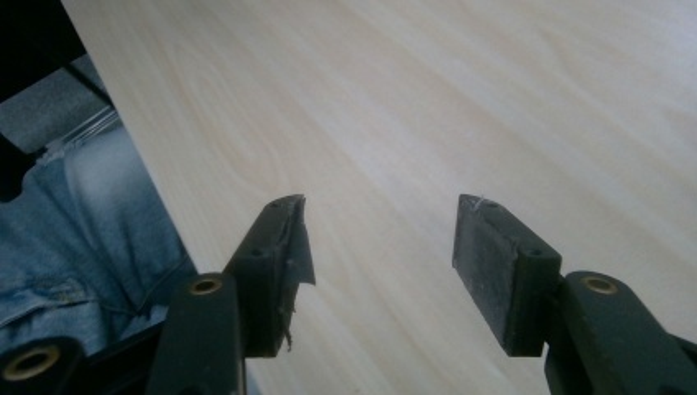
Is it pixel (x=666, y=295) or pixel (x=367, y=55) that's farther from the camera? pixel (x=367, y=55)
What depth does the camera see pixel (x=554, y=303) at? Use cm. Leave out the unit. 7.0
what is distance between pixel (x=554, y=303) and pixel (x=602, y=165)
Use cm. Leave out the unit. 15.4
